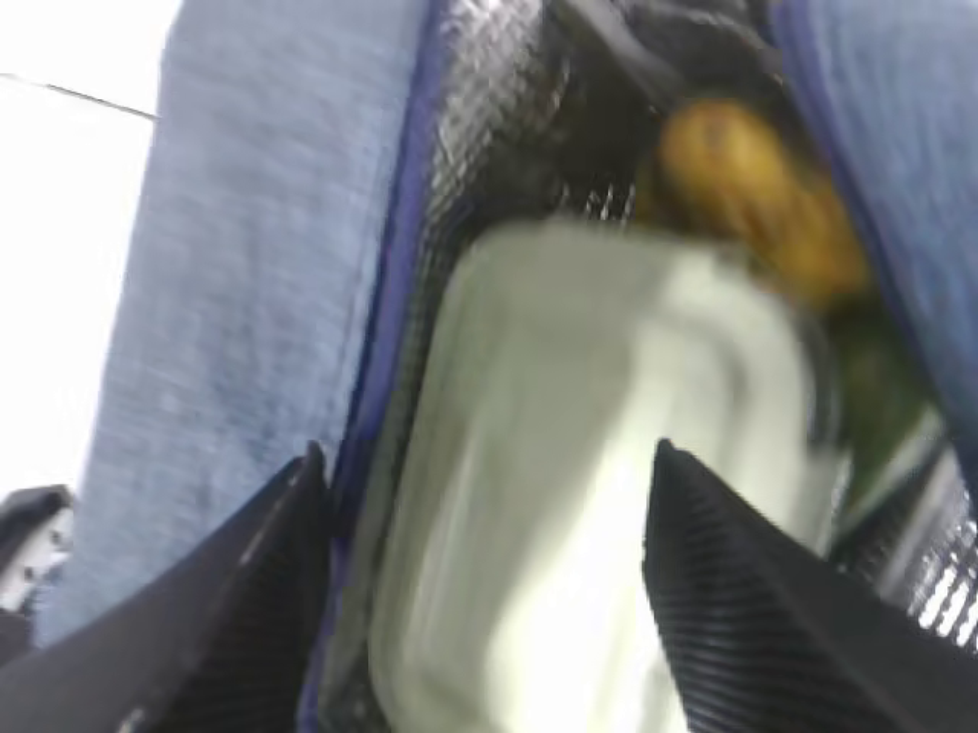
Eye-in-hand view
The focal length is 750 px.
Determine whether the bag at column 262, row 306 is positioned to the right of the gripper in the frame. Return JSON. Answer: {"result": false}
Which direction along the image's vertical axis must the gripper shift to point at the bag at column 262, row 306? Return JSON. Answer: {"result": "up"}
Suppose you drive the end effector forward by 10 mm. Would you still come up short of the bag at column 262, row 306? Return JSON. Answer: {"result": true}
